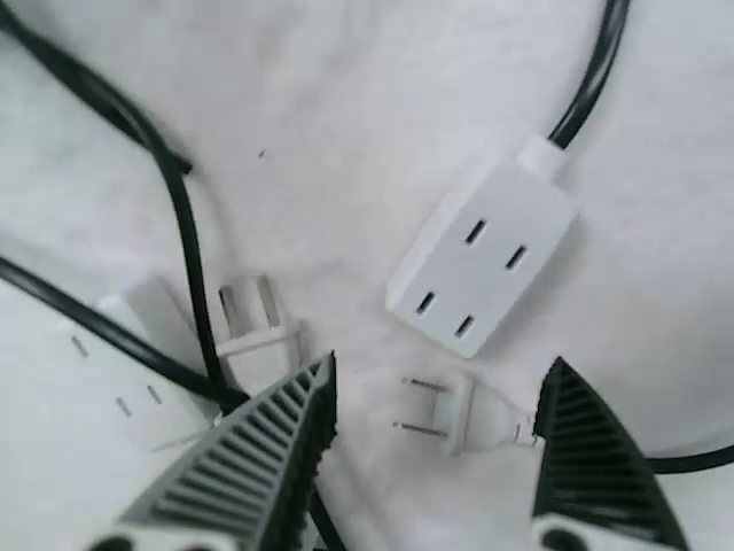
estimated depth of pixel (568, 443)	0.098 m.
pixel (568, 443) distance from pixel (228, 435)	0.064 m.
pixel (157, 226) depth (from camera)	0.135 m.
